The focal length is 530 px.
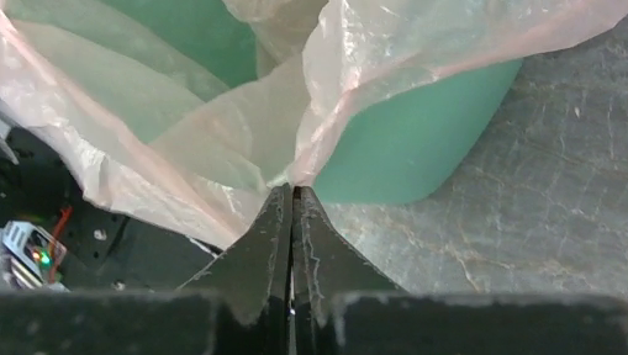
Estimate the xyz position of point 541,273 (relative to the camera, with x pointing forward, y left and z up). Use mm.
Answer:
(372, -154, -64)

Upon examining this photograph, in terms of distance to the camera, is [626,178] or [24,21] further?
[626,178]

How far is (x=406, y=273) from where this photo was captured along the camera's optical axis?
0.407 meters

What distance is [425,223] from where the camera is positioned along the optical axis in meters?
0.405

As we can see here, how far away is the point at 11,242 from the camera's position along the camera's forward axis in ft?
1.847

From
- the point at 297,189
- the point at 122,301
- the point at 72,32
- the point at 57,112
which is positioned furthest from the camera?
the point at 72,32

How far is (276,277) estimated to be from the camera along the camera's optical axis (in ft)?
0.283

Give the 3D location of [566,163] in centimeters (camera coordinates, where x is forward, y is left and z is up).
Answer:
(37.3, -17.5, 1.0)

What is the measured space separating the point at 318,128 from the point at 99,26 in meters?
0.142

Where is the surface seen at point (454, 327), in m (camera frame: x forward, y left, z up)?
(0.033, -0.008, -0.009)

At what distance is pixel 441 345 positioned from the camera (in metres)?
0.032

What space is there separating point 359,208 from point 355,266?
0.338m

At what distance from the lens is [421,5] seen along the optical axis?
15.5 centimetres

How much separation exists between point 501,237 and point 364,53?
0.272 m

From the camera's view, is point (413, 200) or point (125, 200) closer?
point (125, 200)

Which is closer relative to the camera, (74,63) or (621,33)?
(74,63)

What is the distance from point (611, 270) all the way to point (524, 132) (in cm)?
10.6

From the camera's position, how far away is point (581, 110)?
1.221 ft

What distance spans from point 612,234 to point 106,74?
0.327 meters

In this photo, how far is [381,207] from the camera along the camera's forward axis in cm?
41.9

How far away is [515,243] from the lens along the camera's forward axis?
38.0 centimetres

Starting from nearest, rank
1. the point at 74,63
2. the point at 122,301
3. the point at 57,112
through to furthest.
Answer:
the point at 122,301 < the point at 57,112 < the point at 74,63
